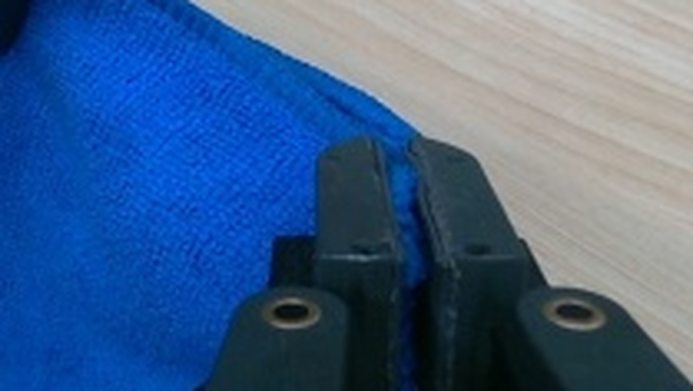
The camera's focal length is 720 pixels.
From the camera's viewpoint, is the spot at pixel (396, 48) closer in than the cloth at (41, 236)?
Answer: No.
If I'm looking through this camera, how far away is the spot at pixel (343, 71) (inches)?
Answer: 10.5 in.
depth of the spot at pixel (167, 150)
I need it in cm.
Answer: 13.2 cm.
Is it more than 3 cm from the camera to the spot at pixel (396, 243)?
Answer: Yes.
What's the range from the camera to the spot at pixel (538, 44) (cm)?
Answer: 27.0 cm.
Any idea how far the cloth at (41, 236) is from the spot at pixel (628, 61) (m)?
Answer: 0.211 m.
